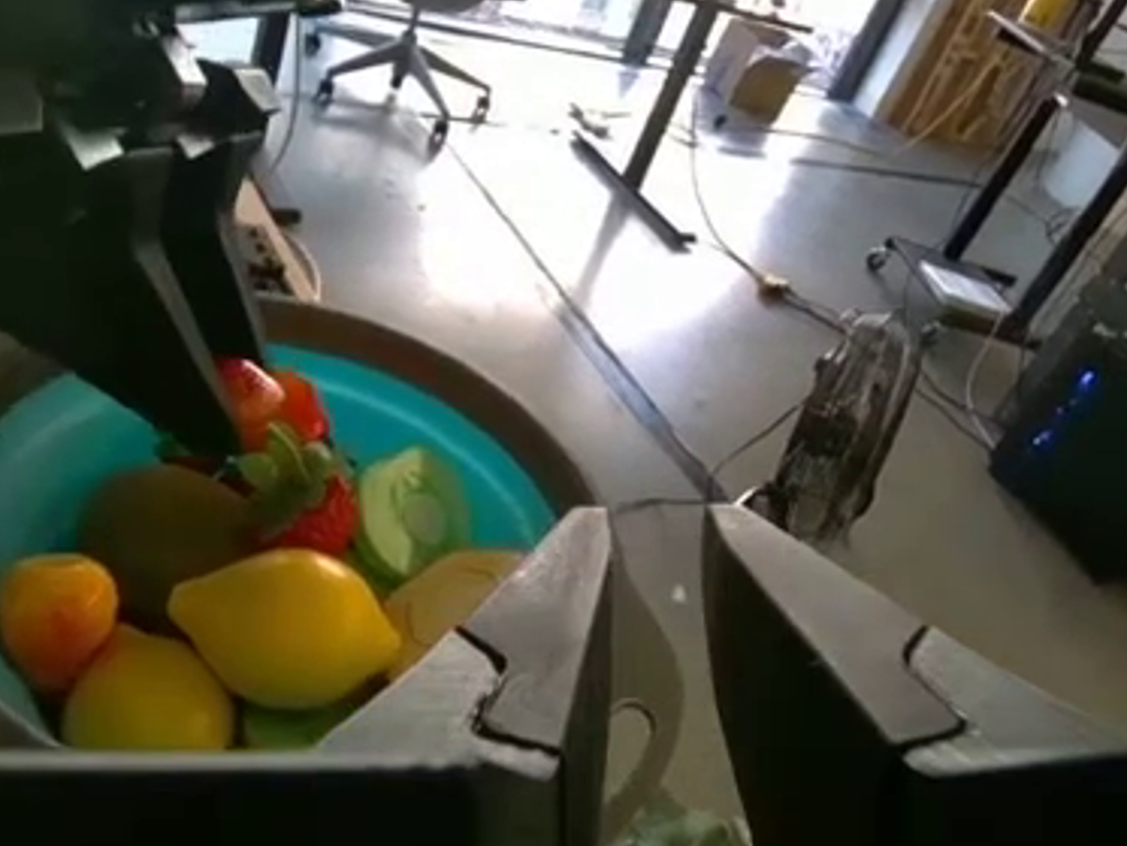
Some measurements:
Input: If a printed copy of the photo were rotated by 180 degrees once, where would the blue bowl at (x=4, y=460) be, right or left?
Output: Right
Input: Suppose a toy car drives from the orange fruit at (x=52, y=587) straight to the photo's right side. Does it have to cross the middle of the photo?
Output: Yes
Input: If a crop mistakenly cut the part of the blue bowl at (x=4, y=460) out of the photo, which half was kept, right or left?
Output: Right
